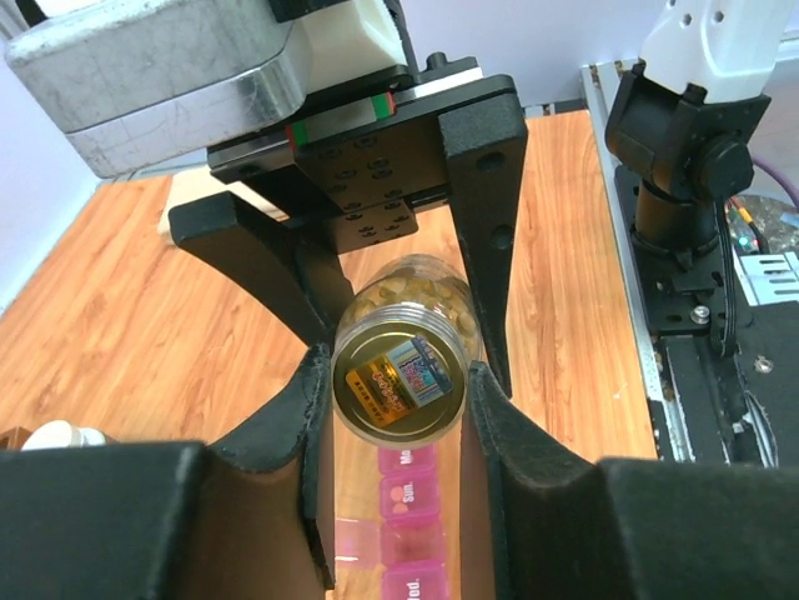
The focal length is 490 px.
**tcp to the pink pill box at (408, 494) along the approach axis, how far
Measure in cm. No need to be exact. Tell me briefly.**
3cm or so.

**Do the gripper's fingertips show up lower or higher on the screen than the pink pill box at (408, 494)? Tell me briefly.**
The gripper's fingertips are higher in the photo.

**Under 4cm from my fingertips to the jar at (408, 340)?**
yes

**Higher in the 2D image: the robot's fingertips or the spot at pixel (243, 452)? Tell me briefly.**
The robot's fingertips are higher in the 2D image.

